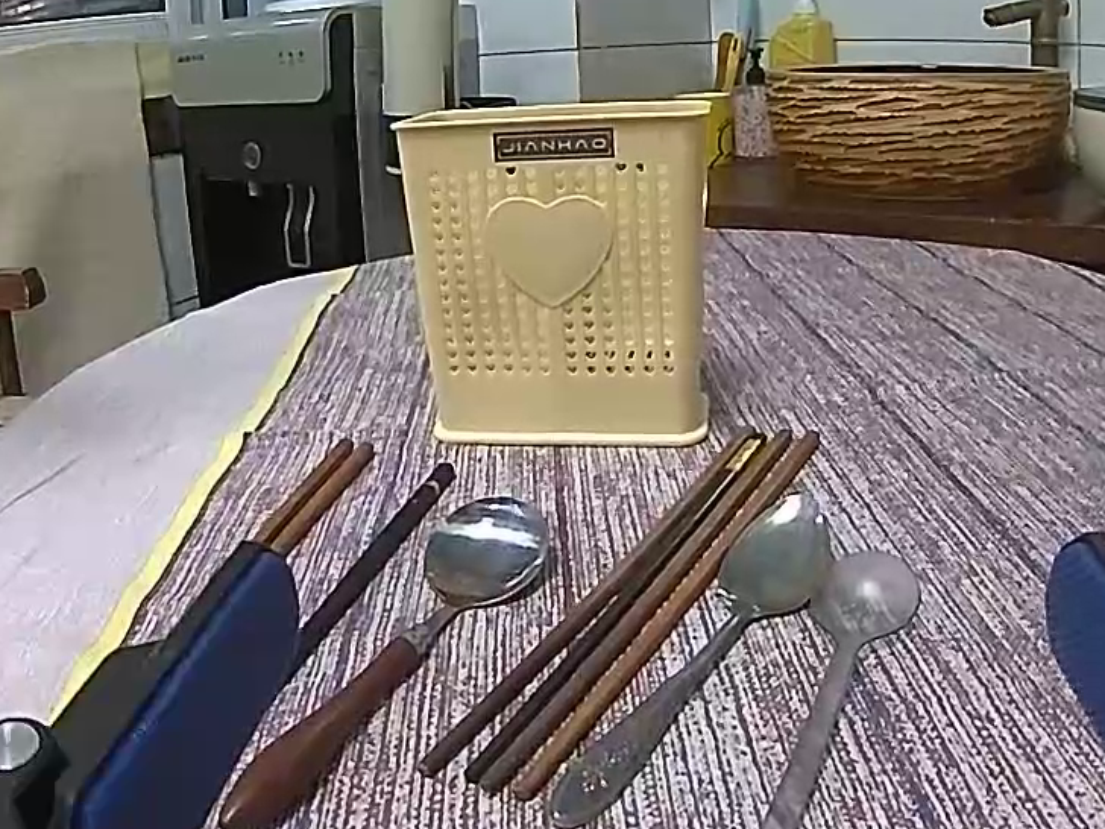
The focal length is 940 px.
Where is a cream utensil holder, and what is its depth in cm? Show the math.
Location: (554, 223)
Endpoints: (550, 107), (567, 442)
Size in pixels = √((567 − 550)² + (442 − 107)²) = 335 px
Physical size ≈ 15.7 cm
Distance = focal length × physical size / size in pixels = 940 × 15.7 / 335 = 44.1 cm
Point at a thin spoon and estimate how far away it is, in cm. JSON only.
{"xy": [875, 594], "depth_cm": 28.6}
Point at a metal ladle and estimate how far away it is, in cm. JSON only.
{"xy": [782, 559], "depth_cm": 30.5}
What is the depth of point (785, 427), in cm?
45.0
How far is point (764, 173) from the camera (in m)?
1.232
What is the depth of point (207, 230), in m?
1.151
